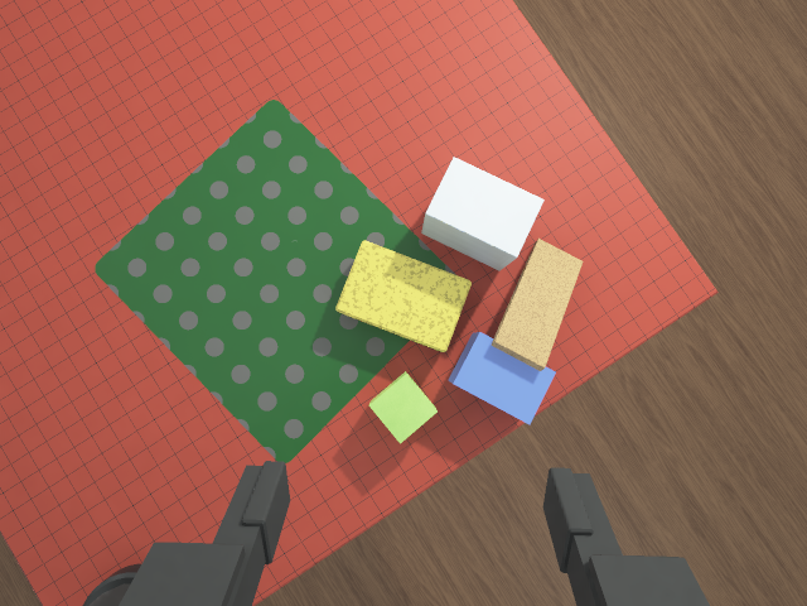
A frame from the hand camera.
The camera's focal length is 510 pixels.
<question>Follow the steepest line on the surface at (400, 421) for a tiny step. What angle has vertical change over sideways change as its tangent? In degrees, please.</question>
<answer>0</answer>
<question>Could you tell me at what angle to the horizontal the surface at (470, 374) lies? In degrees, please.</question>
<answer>0</answer>
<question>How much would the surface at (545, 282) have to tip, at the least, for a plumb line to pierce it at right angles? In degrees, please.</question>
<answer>23</answer>
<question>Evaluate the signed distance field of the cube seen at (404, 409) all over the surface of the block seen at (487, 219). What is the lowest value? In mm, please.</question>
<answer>123</answer>
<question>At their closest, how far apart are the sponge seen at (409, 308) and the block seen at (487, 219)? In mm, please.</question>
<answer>26</answer>
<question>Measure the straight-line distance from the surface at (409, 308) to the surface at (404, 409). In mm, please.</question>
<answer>86</answer>
